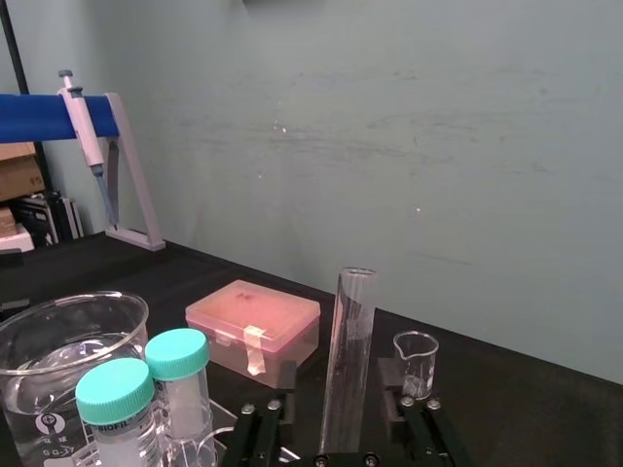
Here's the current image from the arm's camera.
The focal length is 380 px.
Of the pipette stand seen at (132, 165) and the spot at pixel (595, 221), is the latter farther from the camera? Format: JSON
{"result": false}

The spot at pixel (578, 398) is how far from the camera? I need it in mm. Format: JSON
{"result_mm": 342}

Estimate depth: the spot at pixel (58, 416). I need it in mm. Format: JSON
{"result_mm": 218}

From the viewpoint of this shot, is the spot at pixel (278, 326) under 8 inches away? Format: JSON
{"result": false}

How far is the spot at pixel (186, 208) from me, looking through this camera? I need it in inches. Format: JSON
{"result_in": 45.6}

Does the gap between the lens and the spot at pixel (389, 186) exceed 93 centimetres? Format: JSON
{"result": false}

